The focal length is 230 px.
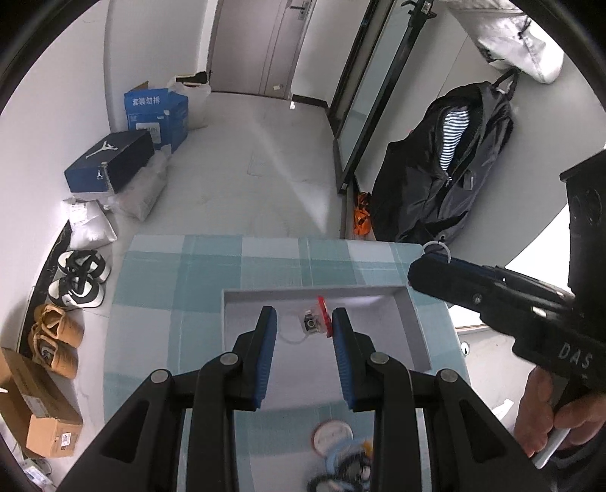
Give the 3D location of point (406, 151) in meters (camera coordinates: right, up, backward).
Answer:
(0.229, 0.234, -0.441)

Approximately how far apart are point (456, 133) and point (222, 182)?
0.931m

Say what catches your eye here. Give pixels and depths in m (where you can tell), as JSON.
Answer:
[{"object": "red-trimmed clear charm", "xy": [316, 322]}, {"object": "grey tray", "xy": [412, 325], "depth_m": 0.212}]

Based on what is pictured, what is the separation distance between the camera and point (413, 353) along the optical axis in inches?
8.05

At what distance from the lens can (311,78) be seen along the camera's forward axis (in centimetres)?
172.3

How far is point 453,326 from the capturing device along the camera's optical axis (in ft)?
0.934

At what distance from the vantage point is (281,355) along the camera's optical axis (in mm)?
215

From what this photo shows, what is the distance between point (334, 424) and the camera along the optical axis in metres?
0.185

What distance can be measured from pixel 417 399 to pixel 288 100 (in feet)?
7.959

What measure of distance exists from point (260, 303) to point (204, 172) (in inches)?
39.26

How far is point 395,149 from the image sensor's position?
0.526 metres

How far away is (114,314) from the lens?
18.5 centimetres

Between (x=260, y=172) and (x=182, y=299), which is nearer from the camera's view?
(x=182, y=299)

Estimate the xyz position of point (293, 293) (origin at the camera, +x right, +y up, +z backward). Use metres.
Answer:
(-0.008, -0.031, -0.201)

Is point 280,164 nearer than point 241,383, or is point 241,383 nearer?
point 241,383

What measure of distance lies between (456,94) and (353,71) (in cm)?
153.0

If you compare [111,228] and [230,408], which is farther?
[111,228]

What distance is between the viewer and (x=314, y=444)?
0.170m
